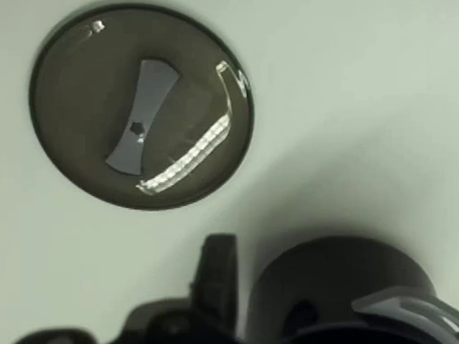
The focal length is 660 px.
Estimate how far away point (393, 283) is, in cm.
33.5
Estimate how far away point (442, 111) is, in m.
0.352
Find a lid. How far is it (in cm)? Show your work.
Location: (139, 90)
Edges: (31, 106), (251, 106)
Apparent span = 251 - 31 = 220 px
True span ≈ 11.2 cm
Depth = focal length × true span / apparent span = 660 × 11.2 / 220 = 33.6 cm
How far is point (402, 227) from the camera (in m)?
0.386
